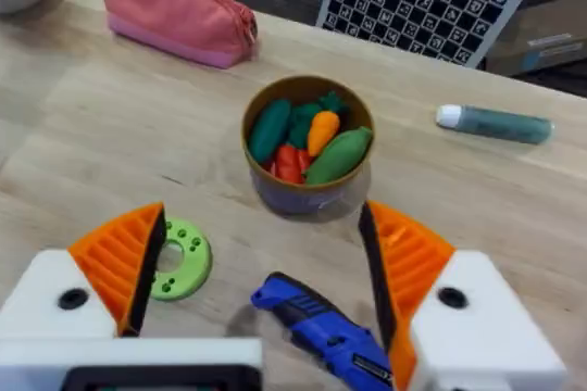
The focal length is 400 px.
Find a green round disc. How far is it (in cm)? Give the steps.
Position in the image: (177, 282)
Edge pixels: (176, 299), (192, 224)
Span in pixels = sqrt((192 - 176)^2 + (299 - 224)^2) = 77 px
Real span: about 8.2 cm
Depth = focal length * real span / span in pixels = 400 * 8.2 / 77 = 42.6 cm
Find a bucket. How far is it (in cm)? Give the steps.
Position in the image: (294, 199)
Edge pixels: (290, 77), (328, 203)
Span in pixels = sqrt((328 - 290)^2 + (203 - 77)^2) = 132 px
Real span: about 14.6 cm
Depth = focal length * real span / span in pixels = 400 * 14.6 / 132 = 44.2 cm
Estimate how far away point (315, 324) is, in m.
0.383
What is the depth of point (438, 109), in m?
0.542
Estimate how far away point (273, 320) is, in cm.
42.0
